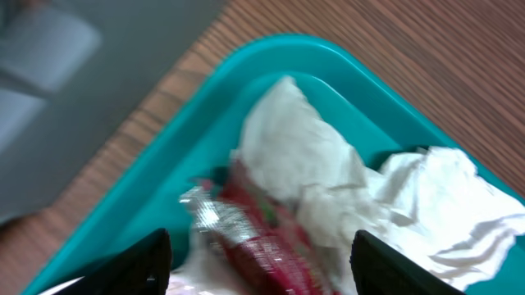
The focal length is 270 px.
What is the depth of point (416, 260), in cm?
12.3
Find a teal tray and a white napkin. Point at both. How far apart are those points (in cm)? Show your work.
Teal tray: at (376, 120), depth ≈ 14.7 cm
White napkin: at (423, 203), depth ≈ 12.8 cm
Gap in the image plane ≈ 4.5 cm
Depth gap = 14.7 − 12.8 = 1.9 cm
Straight-line distance = √(gap in the image plane² + depth gap²) = √(4.5² + 1.9²) = 4.9 cm
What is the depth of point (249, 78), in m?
0.143
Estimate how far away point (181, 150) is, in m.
0.142
